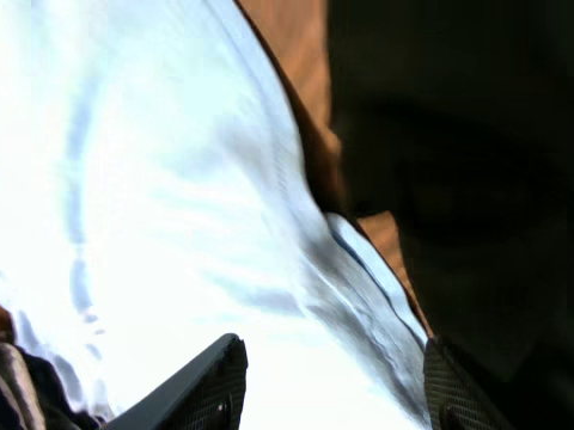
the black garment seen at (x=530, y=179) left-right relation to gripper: Right.
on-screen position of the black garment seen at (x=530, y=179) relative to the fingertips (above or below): Above.
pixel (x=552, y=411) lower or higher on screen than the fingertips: Lower.
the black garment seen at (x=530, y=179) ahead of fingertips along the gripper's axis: 1.3 in.
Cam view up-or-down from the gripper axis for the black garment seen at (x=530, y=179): Up.
